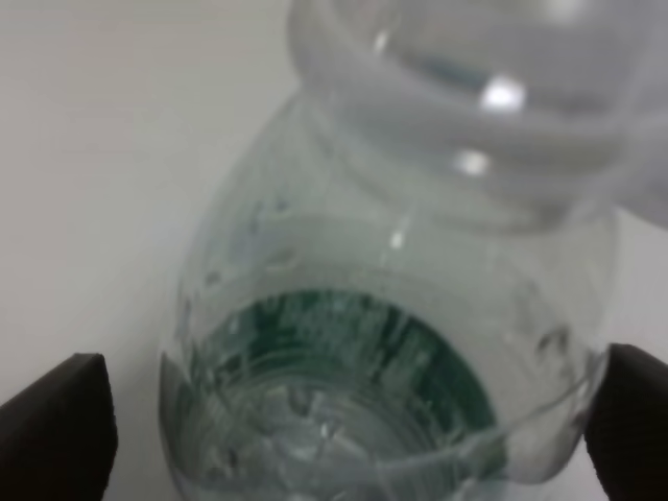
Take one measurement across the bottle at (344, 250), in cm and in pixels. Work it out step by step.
True size: about 16.9 cm
Edges: (192, 250), (614, 250)
Size in the image = 614 - 192 = 422 px
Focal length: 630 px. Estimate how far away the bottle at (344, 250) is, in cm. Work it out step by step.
Distance from the camera = focal length * true size / size in the image = 630 * 16.9 / 422 = 25.2 cm
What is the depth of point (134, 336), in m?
0.199
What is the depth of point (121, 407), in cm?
18.2
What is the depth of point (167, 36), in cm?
31.5
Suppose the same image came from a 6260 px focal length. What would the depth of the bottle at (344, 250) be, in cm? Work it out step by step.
Distance from the camera = focal length * true size / size in the image = 6260 * 16.9 / 422 = 250.7 cm
